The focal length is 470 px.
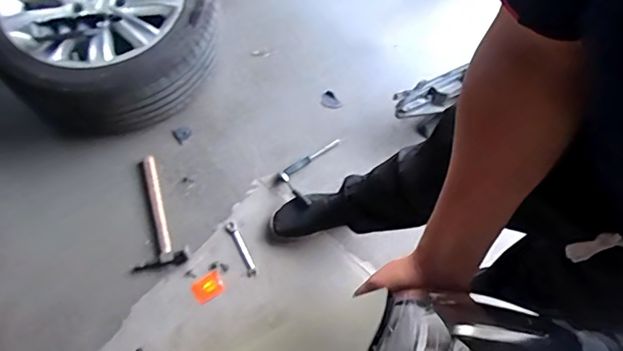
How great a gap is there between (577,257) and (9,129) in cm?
135.7

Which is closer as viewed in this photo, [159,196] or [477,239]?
[477,239]

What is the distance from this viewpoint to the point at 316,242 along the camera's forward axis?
124.1 cm

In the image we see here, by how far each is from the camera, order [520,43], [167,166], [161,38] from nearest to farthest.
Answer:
[520,43], [161,38], [167,166]

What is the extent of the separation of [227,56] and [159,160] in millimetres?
360

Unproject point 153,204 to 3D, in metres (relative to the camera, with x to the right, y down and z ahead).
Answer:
(-0.430, 0.080, 1.276)

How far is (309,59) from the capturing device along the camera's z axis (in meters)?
1.511

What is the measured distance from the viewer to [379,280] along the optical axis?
1.691ft

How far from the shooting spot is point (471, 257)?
474 millimetres

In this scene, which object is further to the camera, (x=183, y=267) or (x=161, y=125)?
(x=161, y=125)

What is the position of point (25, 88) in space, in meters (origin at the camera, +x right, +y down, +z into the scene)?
(-0.681, -0.206, 1.118)

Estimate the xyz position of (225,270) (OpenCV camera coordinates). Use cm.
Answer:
(-22.2, 24.7, 121.6)

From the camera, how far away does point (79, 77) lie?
1.161 m

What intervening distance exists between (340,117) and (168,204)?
550 mm

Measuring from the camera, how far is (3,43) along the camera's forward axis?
1155 mm

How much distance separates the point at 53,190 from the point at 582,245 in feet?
3.988

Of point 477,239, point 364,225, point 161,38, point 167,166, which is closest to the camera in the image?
point 477,239

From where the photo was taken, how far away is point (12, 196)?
119.8 centimetres

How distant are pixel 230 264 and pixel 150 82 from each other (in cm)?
50.9

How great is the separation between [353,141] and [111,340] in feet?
2.699

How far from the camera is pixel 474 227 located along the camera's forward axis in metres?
0.457

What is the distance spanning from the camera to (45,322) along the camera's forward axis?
1.153 m

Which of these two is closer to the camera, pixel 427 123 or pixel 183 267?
pixel 183 267
